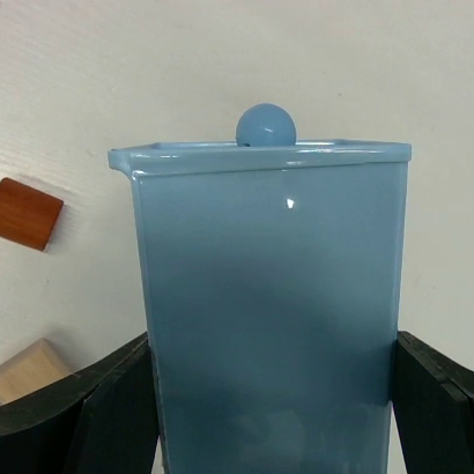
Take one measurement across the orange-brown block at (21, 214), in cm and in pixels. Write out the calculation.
Physical size ≈ 3.0 cm
Edges: (11, 241), (33, 187)
Size in pixels = √((33 − 11)² + (241 − 187)²) = 58 px
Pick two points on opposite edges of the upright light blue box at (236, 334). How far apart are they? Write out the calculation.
Physical size ≈ 6.9 cm
Edges: (148, 334), (397, 334)
Size in pixels = 397 − 148 = 249 px
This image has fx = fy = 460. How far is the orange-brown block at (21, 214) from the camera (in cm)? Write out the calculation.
Distance = focal length × physical size ÷ size in pixels = 460 × 3.0 ÷ 58 = 23.8 cm
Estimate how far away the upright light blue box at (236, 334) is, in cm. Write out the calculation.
Distance = focal length × physical size ÷ size in pixels = 460 × 6.9 ÷ 249 = 12.7 cm
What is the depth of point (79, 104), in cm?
25.1
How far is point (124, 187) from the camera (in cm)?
26.5
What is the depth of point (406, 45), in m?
0.35
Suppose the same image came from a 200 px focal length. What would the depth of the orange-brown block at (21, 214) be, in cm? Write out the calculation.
Distance = focal length × physical size ÷ size in pixels = 200 × 3.0 ÷ 58 = 10.3 cm
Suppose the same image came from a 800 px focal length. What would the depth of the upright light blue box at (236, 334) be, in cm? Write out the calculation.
Distance = focal length × physical size ÷ size in pixels = 800 × 6.9 ÷ 249 = 22.2 cm
